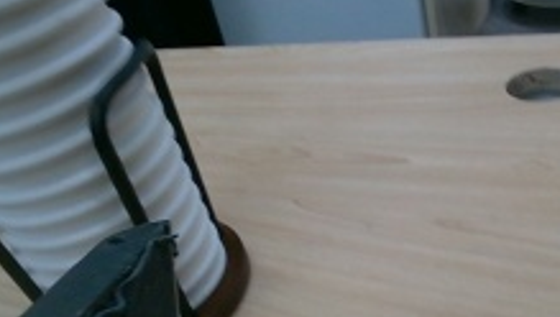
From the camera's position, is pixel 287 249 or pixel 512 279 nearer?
pixel 512 279

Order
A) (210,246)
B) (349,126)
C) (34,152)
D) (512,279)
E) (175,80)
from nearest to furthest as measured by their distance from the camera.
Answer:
(34,152)
(512,279)
(210,246)
(349,126)
(175,80)

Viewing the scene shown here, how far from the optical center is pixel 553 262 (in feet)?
0.79

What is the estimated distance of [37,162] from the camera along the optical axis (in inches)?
8.16

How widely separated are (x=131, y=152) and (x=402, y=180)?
165 millimetres

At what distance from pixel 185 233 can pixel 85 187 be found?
5.2 cm

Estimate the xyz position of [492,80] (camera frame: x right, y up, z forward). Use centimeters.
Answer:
(15.4, 5.7, 39.9)

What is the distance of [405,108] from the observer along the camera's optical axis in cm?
39.7

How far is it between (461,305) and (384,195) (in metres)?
0.10

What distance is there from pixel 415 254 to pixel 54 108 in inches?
6.78

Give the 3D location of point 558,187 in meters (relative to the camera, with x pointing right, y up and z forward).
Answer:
(0.147, -0.015, 0.281)

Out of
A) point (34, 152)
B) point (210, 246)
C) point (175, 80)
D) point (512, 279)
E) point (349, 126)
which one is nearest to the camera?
point (34, 152)

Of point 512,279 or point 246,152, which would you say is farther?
point 246,152

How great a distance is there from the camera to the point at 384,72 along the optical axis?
1.494 feet

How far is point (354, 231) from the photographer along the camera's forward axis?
29.8cm

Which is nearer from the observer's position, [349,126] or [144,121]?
[144,121]

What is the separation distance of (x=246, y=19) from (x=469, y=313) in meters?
1.83

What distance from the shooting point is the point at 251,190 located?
360mm

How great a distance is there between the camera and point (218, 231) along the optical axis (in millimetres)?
314

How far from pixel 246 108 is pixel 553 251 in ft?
0.93

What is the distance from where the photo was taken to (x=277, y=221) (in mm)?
325

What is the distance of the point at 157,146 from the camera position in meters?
0.24

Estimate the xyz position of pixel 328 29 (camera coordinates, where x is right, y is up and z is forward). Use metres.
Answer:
(0.160, 0.407, 1.814)
